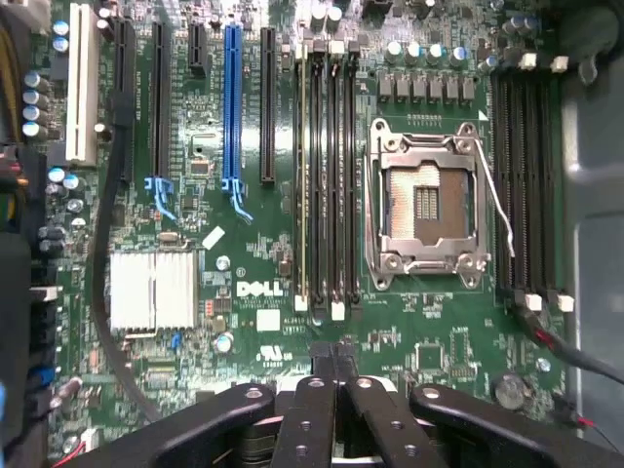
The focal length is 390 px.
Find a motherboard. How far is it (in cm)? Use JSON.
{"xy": [328, 185], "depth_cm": 22.5}
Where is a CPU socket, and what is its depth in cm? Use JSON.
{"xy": [425, 202], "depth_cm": 23.2}
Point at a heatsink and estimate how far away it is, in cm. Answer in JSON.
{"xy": [154, 283], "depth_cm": 20.9}
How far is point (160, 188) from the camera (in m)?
0.205
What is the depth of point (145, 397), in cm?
21.2
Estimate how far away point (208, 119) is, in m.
0.224
